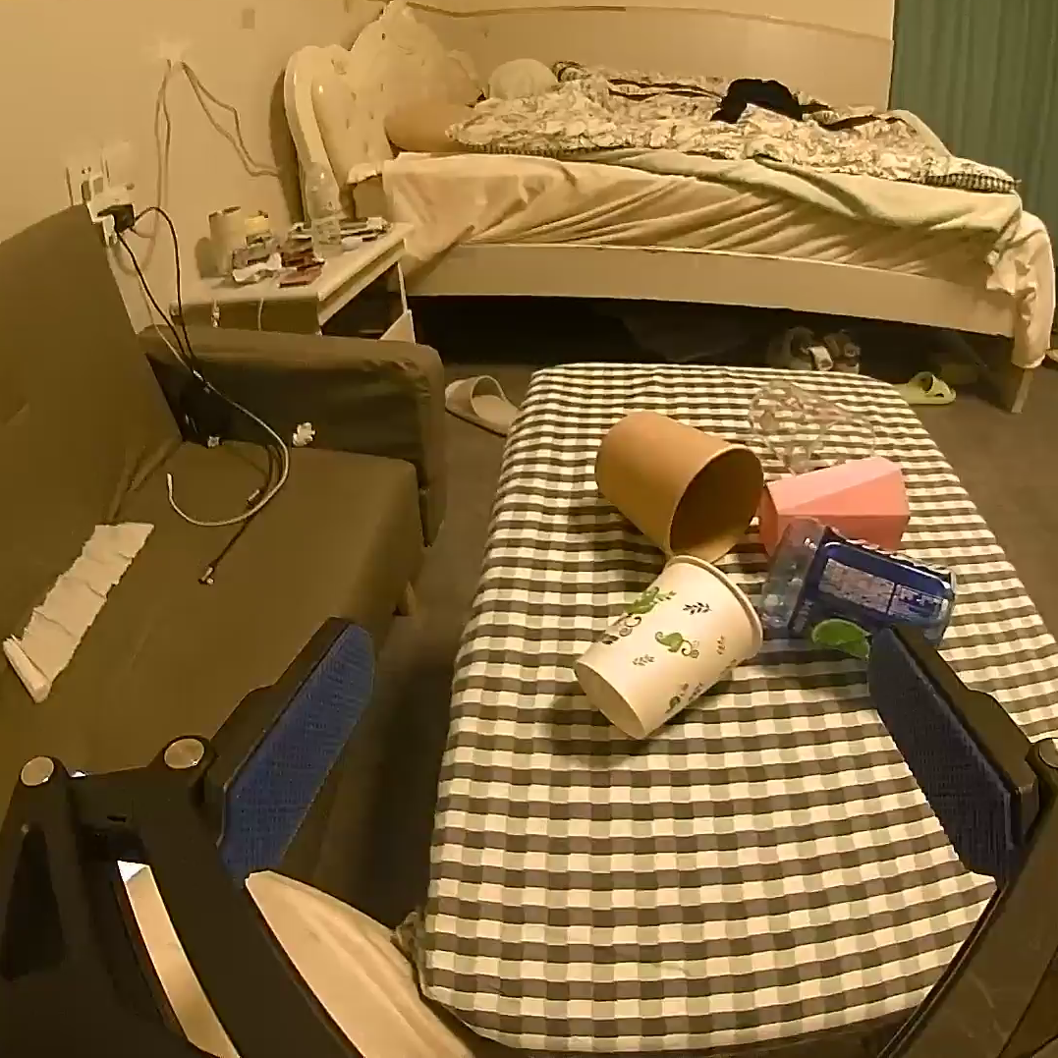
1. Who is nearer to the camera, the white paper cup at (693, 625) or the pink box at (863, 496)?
white paper cup
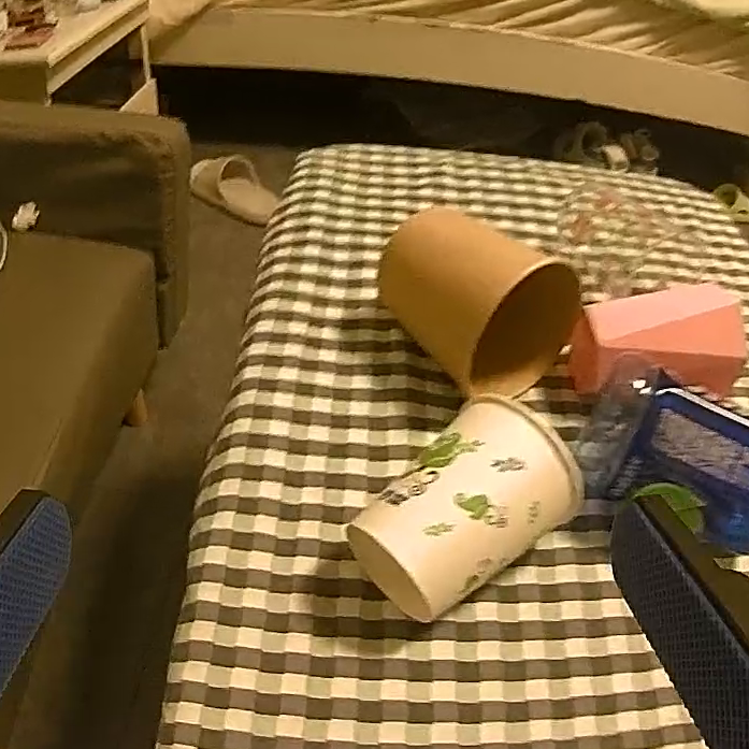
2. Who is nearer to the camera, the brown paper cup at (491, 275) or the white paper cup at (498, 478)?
white paper cup
